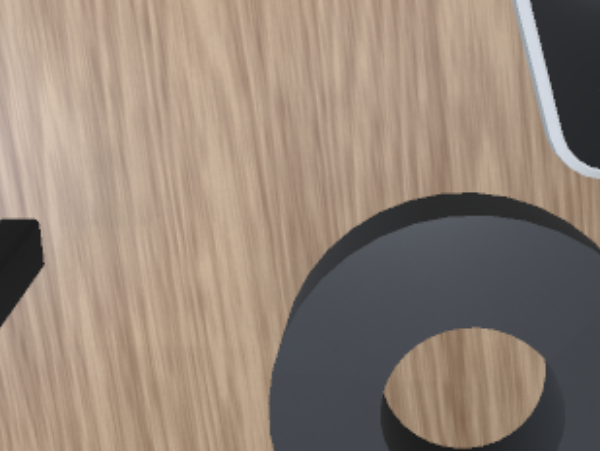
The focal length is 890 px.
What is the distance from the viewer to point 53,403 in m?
0.183

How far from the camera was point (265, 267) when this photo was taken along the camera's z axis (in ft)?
0.565

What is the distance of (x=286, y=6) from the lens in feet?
0.525

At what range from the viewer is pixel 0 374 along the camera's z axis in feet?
0.598

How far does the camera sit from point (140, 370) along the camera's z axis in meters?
0.180

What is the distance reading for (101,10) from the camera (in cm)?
16.3

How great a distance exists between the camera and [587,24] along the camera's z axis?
5.83 inches

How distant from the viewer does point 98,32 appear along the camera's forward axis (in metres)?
0.164

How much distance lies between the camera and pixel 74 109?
0.168 metres
